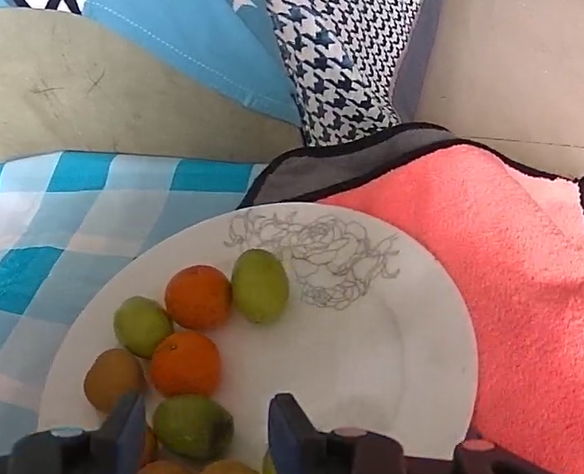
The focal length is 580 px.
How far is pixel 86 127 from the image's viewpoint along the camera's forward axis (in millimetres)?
422

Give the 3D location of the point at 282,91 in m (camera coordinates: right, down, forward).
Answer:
(-0.005, -0.096, 0.379)

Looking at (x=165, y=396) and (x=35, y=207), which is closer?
(x=165, y=396)

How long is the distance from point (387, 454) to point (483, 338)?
0.160 meters

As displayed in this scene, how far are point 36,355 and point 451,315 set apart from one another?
0.742 feet

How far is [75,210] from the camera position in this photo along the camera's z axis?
0.398 metres

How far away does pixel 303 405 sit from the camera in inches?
9.69

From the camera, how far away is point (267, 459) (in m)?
0.208

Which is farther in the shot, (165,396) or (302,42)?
(302,42)

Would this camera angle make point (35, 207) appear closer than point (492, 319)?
No

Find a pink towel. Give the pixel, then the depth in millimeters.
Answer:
(548, 337), 214 millimeters

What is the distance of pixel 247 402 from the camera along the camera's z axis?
0.833 ft

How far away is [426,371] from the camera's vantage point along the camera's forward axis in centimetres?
23.3

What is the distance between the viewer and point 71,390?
0.884 feet

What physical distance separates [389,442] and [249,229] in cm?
23.1

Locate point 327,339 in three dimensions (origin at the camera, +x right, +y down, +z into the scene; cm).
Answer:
(1.7, 4.7, 26.7)

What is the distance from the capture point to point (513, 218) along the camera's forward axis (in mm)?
259

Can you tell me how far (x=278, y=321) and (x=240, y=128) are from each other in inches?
6.11

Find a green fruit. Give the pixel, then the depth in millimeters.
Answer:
[191,427], 220 millimeters
